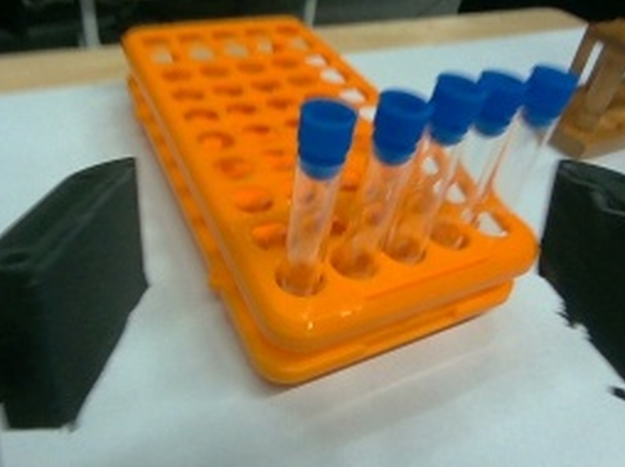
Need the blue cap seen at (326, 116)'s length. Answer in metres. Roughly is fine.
0.02 m.
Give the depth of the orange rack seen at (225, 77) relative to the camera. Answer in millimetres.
305 mm.
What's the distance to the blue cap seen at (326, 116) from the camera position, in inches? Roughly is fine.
6 in.
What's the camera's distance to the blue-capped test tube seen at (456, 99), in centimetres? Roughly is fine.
16 cm.
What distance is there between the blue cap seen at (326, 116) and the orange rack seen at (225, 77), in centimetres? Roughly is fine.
17 cm.
